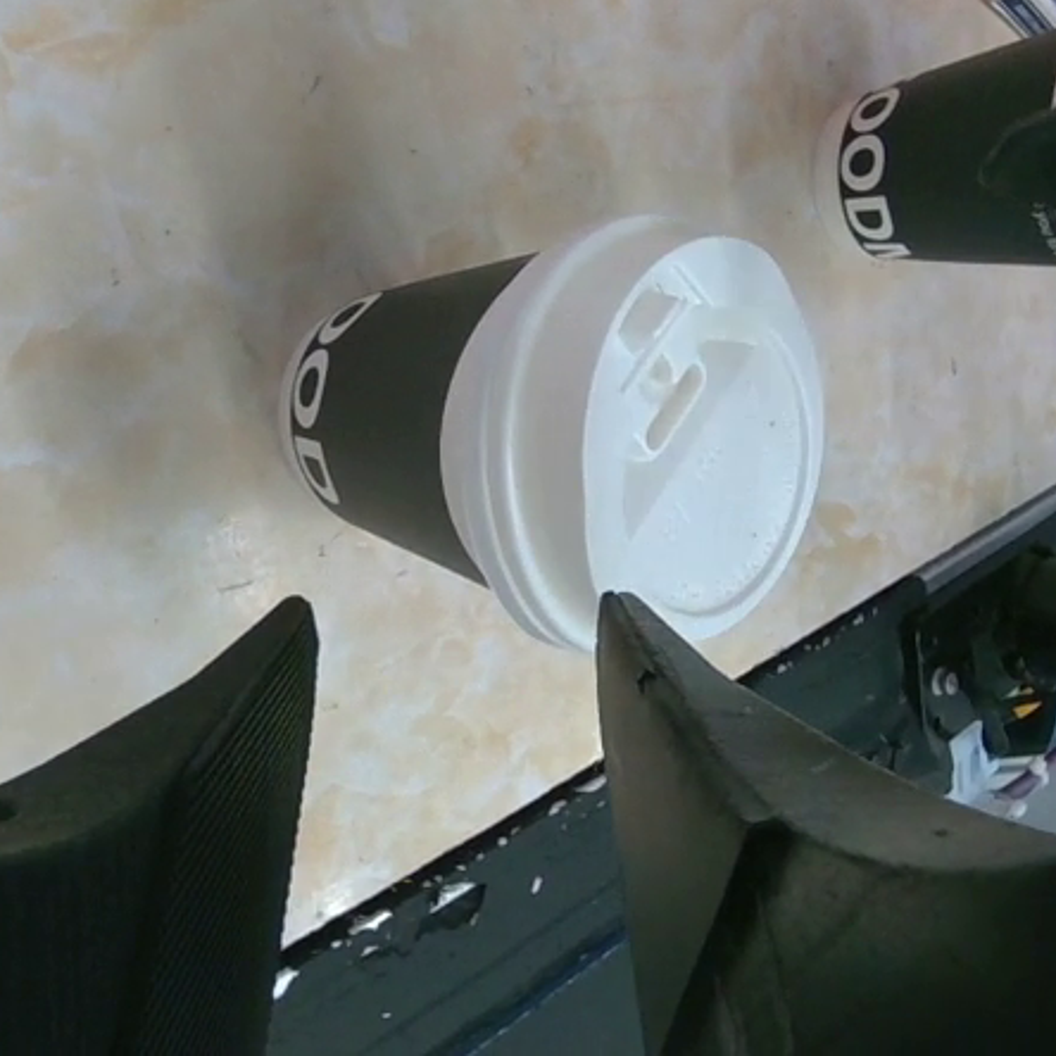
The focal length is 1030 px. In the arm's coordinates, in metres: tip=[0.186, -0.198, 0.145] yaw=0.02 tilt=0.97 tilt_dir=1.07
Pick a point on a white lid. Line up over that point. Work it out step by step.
White lid: pixel (631, 431)
Spot straight below the gripper: (142, 530)
Offset right in the picture: about 0.045 m
Offset up in the picture: about 0.026 m
Picture right, in the arm's axes = (cos(yaw), sin(yaw)) = (cos(0.02), sin(0.02)) = (1.000, 0.020)
Picture up, in the arm's axes = (-sin(yaw), cos(yaw)) = (-0.020, 1.000)
Move = offset right * picture right + offset up * picture up = 0.045 * (1.000, 0.020) + 0.026 * (-0.020, 1.000) = (0.044, 0.027) m
Target = tip + move = (0.186, -0.198) + (0.044, 0.027) = (0.230, -0.171) m
Distance to move = sqrt(0.044^2 + 0.027^2) = 0.052 m
Already lined up (within 0.02 m)? 0.052 >= 0.02, so no
